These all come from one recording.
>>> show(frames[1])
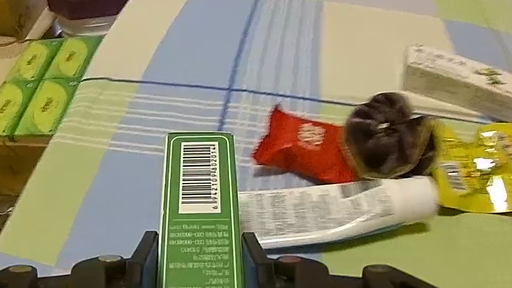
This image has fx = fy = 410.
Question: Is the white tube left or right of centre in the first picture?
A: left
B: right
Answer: B

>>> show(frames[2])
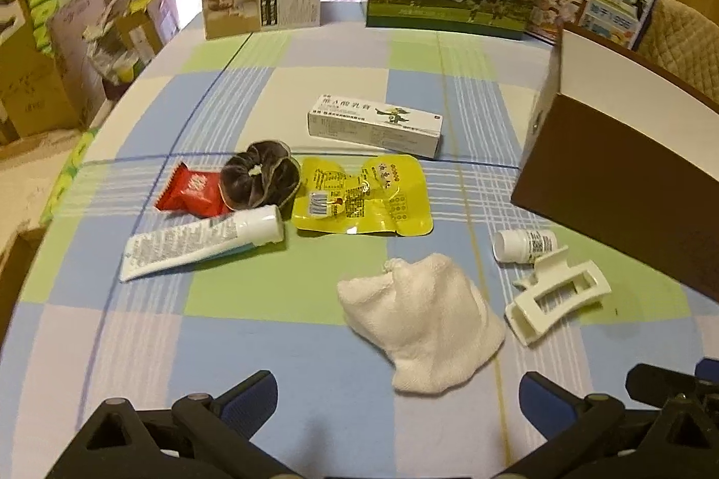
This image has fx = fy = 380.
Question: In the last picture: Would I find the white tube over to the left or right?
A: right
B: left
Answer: B

